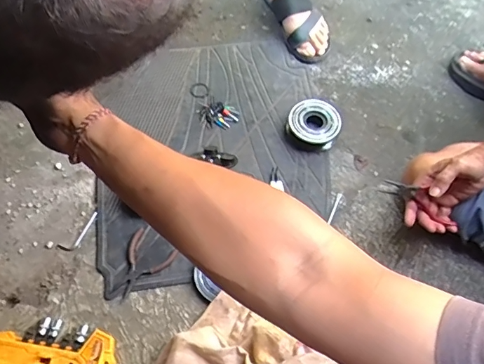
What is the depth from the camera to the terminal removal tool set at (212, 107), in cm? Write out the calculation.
Edges: (191, 85), (237, 122)
True size across the line of sight ≈ 12.7 cm
Size in pixels = √((237 − 191)² + (122 − 85)²) = 59 px
Focal length ≈ 410 px
Depth = focal length × true size ÷ size in pixels = 410 × 12.7 ÷ 59 = 88.3 cm
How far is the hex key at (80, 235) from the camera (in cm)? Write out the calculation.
Edges: (58, 248), (97, 212)
True size across the line of sight ≈ 9.8 cm
Size in pixels = √((97 − 58)² + (248 − 212)²) = 53 px
Depth = focal length × true size ÷ size in pixels = 410 × 9.8 ÷ 53 = 75.8 cm
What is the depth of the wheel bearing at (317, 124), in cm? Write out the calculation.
Edges: (285, 124), (341, 124)
True size across the line of sight ≈ 11.5 cm
Size in pixels = 341 − 285 = 56 px
Depth = focal length × true size ÷ size in pixels = 410 × 11.5 ÷ 56 = 84.2 cm
